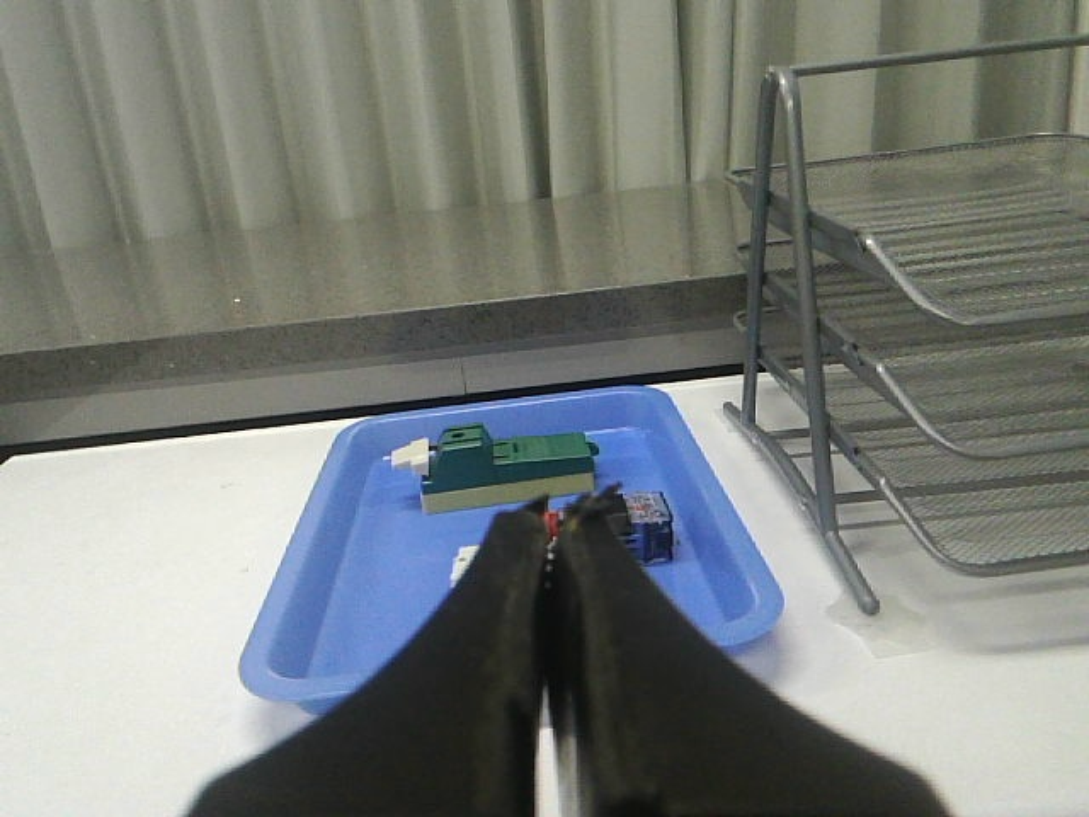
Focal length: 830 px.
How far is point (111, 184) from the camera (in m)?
1.31
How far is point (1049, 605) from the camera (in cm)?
42.1
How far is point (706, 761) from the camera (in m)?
0.06
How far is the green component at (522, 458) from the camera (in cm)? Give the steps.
True size ≈ 11.5 cm
Endpoints: (428, 471), (595, 449)
Size in pixels = sqrt((595 - 428)^2 + (471 - 449)^2) = 168 px
Depth = focal length * true size / size in pixels = 830 * 11.5 / 168 = 56.8 cm
